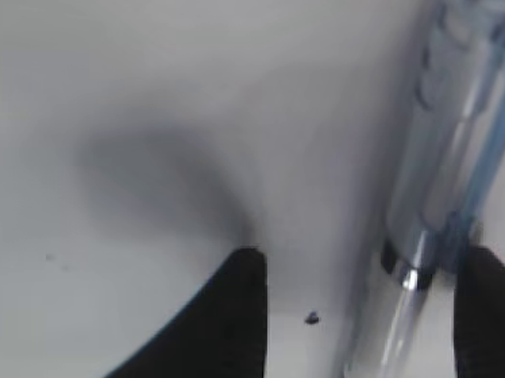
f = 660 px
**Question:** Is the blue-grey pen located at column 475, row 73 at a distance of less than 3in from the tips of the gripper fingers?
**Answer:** yes

